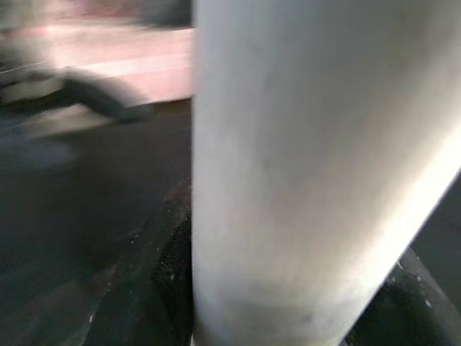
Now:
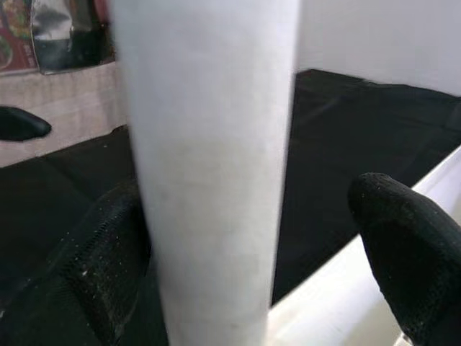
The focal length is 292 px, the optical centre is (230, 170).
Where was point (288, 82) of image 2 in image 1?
moved
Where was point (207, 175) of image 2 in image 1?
moved
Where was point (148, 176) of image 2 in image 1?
moved
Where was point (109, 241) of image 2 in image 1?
on the gripper
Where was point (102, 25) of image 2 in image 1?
out of view
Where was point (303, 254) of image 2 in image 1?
out of view
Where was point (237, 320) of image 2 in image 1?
moved
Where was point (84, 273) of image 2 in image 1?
on the gripper
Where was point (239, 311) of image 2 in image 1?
moved
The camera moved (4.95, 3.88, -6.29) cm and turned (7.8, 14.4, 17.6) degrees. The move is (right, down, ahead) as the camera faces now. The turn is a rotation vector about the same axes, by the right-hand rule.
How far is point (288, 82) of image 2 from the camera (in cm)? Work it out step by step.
Same point in image 1: it moved, so can't triangulate
Estimated depth ~ 6.5 cm
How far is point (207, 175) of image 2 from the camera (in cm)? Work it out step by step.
Same point in image 1: it moved, so can't triangulate
Estimated depth ~ 6.0 cm
